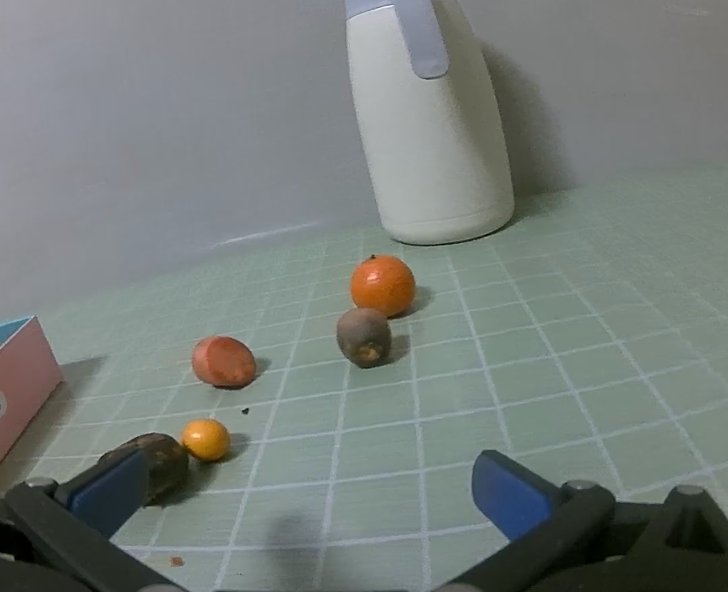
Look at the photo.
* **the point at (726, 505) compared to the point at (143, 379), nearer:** point at (726, 505)
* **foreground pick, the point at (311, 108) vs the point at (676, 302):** point at (676, 302)
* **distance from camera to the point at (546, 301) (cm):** 30
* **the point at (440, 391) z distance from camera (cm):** 24
